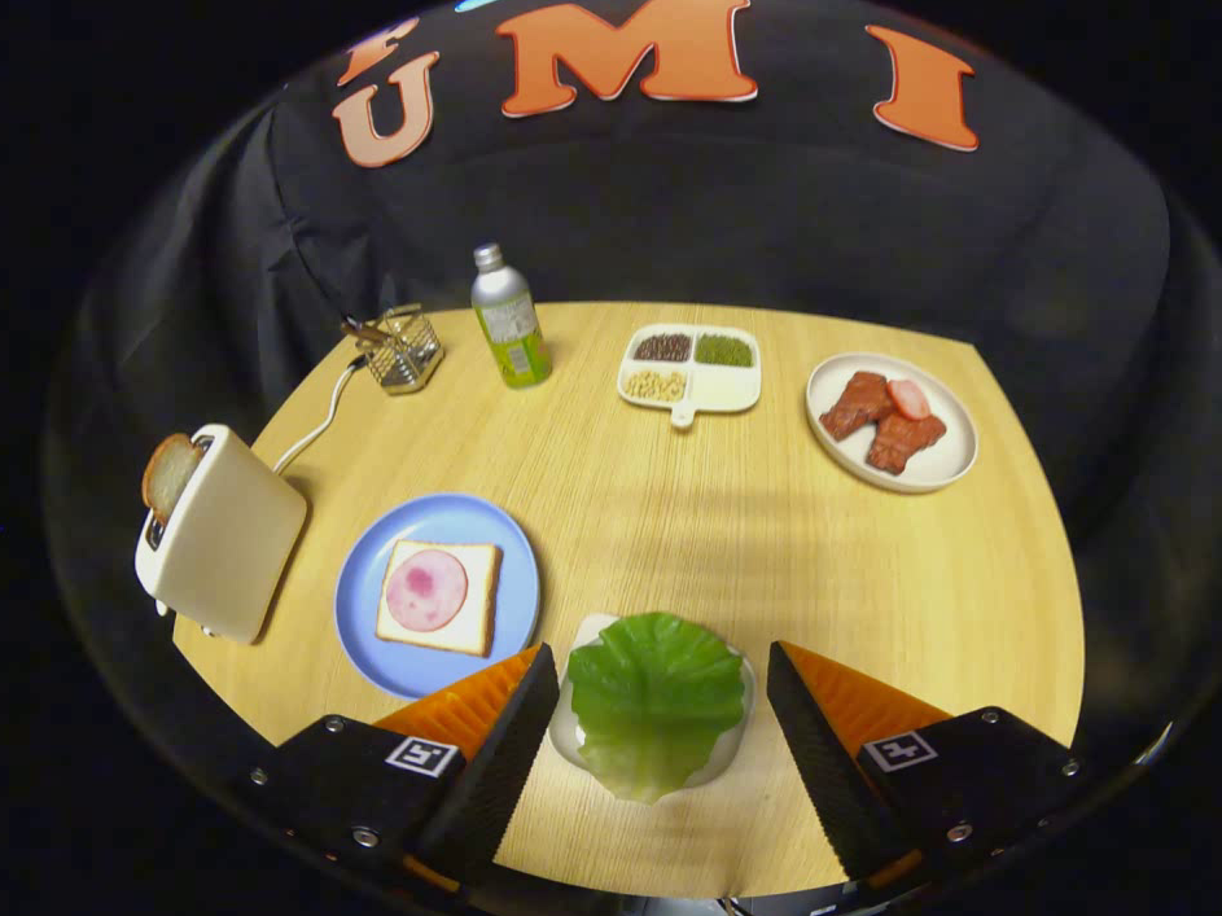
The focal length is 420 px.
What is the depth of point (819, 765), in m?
0.079
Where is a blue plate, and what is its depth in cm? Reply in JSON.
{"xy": [442, 517], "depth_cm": 35.6}
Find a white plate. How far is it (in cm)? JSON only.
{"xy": [924, 472], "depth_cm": 36.9}
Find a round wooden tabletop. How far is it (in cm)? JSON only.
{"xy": [730, 543], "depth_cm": 34.8}
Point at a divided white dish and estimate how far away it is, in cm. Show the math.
Position in the image: (691, 368)
Edges: (618, 375), (761, 375)
Size in pixels = 761 - 618 = 143 px
Physical size ≈ 16.3 cm
Distance from the camera = focal length * physical size / size in pixels = 420 * 16.3 / 143 = 47.9 cm
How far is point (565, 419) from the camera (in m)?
0.451
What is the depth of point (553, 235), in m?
0.566
